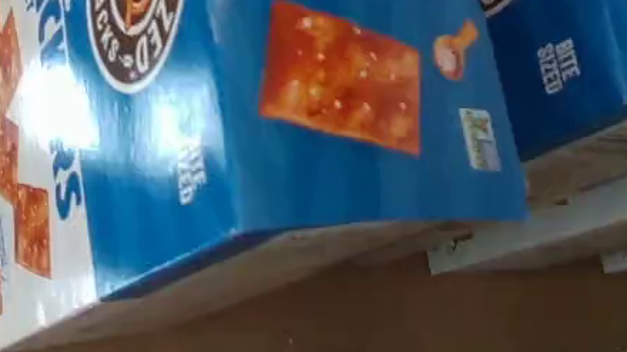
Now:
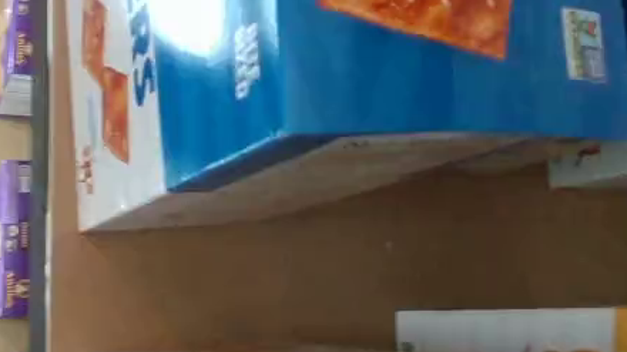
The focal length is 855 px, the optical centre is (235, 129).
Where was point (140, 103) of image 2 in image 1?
[64, 216]
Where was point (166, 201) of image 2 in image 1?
[92, 312]
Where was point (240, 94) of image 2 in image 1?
[184, 199]
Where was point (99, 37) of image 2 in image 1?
[9, 156]
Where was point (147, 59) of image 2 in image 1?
[72, 173]
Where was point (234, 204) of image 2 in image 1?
[154, 311]
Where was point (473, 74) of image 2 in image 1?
[395, 169]
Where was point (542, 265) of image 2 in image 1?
[432, 351]
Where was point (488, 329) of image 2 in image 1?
out of view
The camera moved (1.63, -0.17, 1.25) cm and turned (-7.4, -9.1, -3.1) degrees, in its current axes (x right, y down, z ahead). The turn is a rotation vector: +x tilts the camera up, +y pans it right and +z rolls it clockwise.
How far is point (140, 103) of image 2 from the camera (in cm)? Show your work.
In image 1: (64, 216)
Lens distortion: small
With the camera's turn undone = (64, 216) rotated by (7.4, 9.1, 3.1) degrees = (201, 99)
Shift in x = 201 - 140 = 61 px
Pixels from centre = 201 - 235 = -34 px
Depth = (focal length × move right - pixels from centre × move ahead) / shift = (855 × 1.63 - (-34) × 1.25) / 61 = (1393.65 - (-42.5)) / 61 = 1436.15 / 61 = 23.5 cm
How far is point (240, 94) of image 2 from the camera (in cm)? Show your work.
In image 1: (184, 199)
Lens distortion: small
With the camera's turn undone = (184, 199) rotated by (7.4, 9.1, 3.1) degrees = (320, 89)
Shift in x = 320 - 240 = 80 px
Pixels from centre = 320 - 235 = 85 px
Depth = (focal length × move right - pixels from centre × move ahead) / shift = (855 × 1.63 - 85 × 1.25) / 80 = (1393.65 - 106.25) / 80 = 1287.4 / 80 = 16.1 cm
